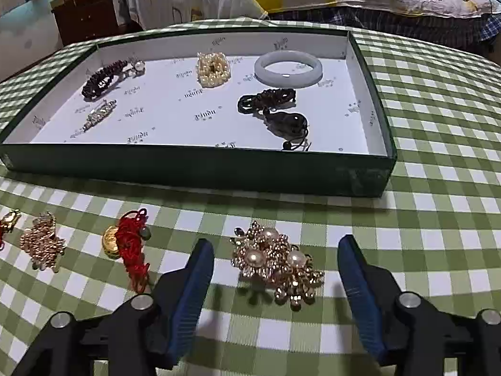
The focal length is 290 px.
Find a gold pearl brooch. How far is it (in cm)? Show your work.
Location: (212, 69)
Edges: (196, 70), (230, 70)
Size in pixels = 230 - 196 = 34 px
Real size ~ 3.4 cm
Depth = focal length * real size / size in pixels = 290 * 3.4 / 34 = 29.0 cm
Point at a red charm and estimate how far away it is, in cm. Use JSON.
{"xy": [133, 221], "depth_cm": 15.3}
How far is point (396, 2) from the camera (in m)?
0.634
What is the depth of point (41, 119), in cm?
23.6
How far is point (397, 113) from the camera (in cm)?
24.0
